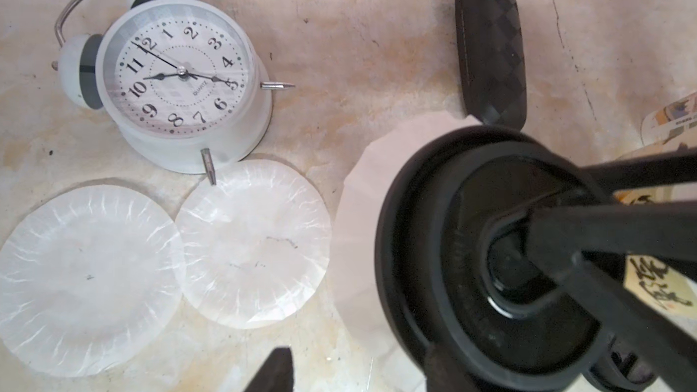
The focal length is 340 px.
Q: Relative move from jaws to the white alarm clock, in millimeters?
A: left 131 millimetres, then up 42 millimetres, then forward 180 millimetres
